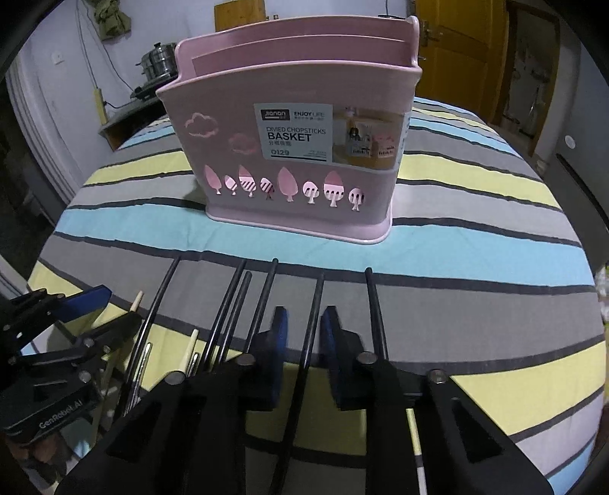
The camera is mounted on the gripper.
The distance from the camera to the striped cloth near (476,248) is 13 cm.
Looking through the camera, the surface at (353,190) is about 12 cm away.
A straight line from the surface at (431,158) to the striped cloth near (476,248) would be 11 cm long.
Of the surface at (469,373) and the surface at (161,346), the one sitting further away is the surface at (161,346).
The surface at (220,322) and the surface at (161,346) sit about 4 cm from each other.
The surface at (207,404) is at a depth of 5 cm.
